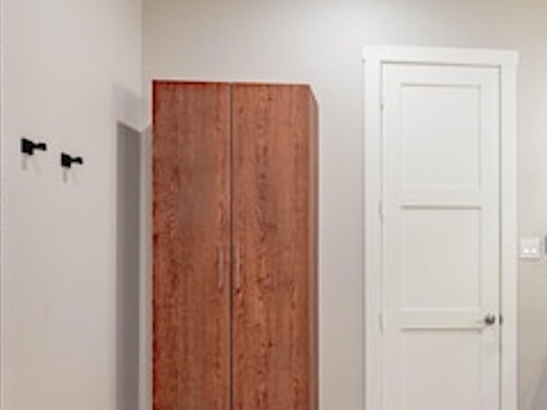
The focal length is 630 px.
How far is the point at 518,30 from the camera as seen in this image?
3.38 metres

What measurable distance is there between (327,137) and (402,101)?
453mm

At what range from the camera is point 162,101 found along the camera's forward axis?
3244mm

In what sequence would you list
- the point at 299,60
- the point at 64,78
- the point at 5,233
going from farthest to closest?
the point at 299,60 > the point at 64,78 > the point at 5,233

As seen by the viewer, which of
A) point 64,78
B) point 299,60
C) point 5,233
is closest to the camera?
point 5,233

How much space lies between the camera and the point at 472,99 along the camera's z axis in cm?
337

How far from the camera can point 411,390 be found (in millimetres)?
3263

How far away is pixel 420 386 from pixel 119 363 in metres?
1.51

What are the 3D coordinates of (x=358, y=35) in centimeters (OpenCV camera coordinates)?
(49, -91, 354)

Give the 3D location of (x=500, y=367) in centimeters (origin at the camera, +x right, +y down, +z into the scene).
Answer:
(121, 88, 317)

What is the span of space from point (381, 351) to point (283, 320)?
620 mm

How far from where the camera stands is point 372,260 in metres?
3.36

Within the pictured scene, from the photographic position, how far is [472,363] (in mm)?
3210

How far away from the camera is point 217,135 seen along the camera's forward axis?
3171 mm

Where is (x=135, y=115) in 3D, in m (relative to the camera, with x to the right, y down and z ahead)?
(-0.65, -0.45, 3.69)

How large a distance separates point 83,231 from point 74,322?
16.0 inches

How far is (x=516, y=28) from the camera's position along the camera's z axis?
338 cm

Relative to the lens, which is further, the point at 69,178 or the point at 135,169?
the point at 135,169

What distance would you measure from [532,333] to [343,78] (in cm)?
173

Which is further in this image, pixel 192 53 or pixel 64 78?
pixel 192 53

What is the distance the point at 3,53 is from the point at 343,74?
62.2 inches

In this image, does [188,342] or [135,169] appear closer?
[188,342]

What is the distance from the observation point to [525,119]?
3.31 meters
